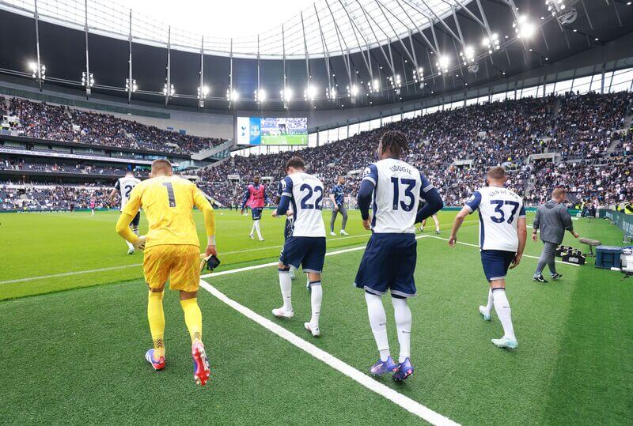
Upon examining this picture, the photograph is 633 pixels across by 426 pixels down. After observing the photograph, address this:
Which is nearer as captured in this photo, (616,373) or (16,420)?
(16,420)

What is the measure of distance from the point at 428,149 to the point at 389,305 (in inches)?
1693

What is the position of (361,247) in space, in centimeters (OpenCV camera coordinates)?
(145, 113, 974)

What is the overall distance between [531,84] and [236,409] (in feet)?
173

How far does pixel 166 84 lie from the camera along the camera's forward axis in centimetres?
5412

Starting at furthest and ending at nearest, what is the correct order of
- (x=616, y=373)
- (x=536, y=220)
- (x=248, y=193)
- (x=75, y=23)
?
(x=75, y=23)
(x=248, y=193)
(x=536, y=220)
(x=616, y=373)

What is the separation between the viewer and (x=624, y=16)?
2909 centimetres

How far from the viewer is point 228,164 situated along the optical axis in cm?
6338

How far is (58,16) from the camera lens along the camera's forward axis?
42.1 metres

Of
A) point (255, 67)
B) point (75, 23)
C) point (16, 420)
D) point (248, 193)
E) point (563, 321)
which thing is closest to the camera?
point (16, 420)

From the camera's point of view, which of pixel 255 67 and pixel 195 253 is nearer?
pixel 195 253

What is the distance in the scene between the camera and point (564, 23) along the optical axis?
91.7 ft

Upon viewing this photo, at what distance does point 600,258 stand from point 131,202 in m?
10.0

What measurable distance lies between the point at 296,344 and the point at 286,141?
5484cm

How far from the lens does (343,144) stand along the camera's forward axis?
5778 cm

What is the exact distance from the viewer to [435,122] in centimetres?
4738

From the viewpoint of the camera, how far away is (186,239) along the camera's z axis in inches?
119

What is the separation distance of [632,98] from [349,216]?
3399 cm

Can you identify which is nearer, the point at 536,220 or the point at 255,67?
the point at 536,220

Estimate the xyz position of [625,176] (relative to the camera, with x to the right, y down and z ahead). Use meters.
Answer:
(26.04, -3.07, 25.39)

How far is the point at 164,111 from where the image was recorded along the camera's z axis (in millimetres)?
63500

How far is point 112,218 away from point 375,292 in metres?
27.2

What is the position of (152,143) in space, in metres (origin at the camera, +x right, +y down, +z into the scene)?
(-32.21, -13.66, 59.09)
